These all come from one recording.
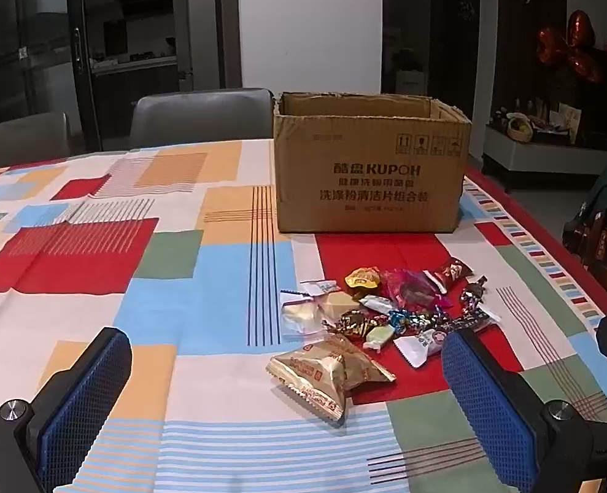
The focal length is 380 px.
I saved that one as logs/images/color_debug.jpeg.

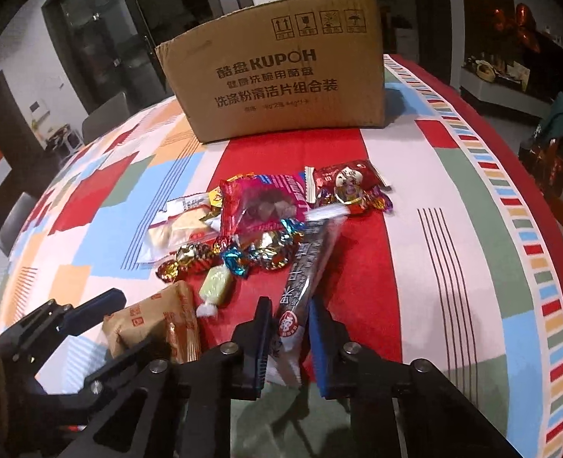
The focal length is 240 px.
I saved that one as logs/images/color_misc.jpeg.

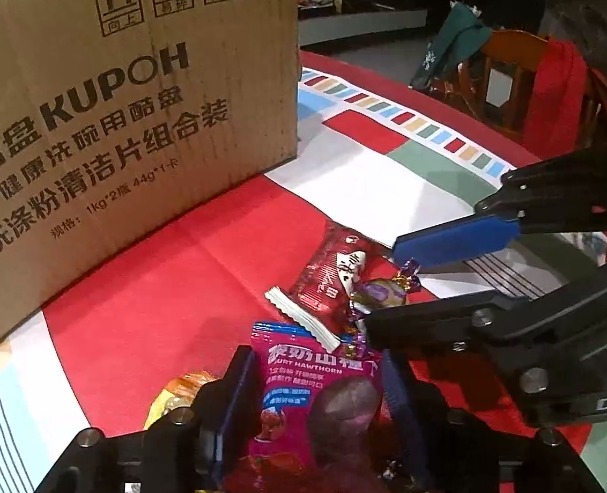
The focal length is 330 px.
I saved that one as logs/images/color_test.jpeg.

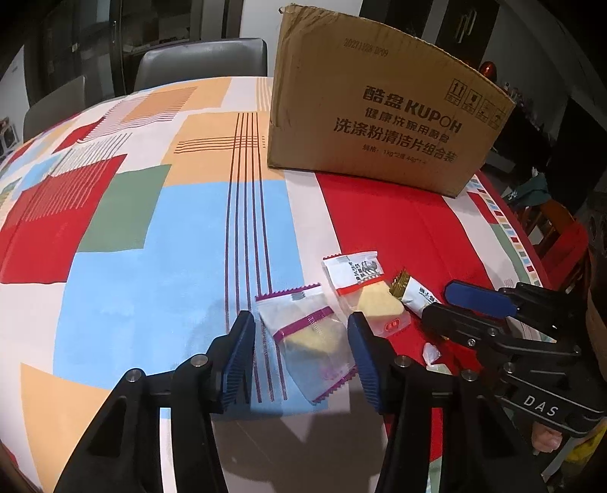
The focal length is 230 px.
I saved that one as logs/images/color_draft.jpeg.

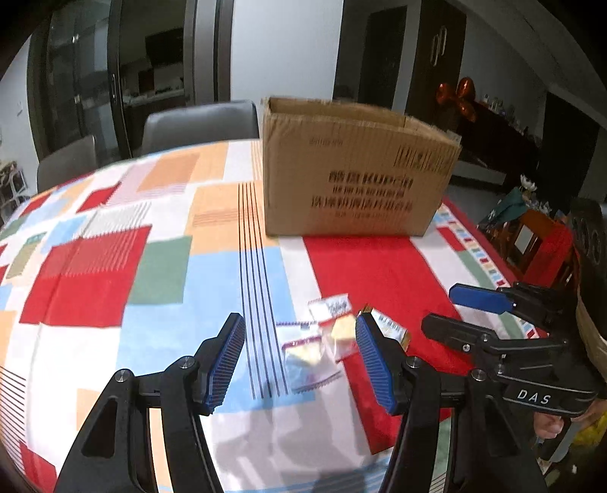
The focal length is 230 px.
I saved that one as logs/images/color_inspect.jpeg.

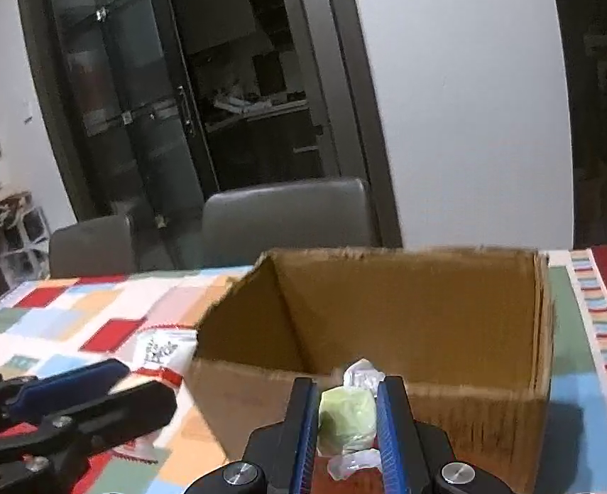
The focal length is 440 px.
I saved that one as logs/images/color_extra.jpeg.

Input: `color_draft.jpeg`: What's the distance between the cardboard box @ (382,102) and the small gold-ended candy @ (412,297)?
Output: Taking depth into account, the cardboard box @ (382,102) and the small gold-ended candy @ (412,297) are 15.0cm apart.
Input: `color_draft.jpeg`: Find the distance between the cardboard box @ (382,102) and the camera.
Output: The distance from the camera to the cardboard box @ (382,102) is 14.8cm.
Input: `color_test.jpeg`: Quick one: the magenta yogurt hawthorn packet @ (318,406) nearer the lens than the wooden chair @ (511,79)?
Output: yes
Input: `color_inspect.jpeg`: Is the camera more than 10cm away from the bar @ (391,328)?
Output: yes
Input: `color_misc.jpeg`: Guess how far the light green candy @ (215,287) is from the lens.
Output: From where the picture was taken, the light green candy @ (215,287) is about 14.4cm away.
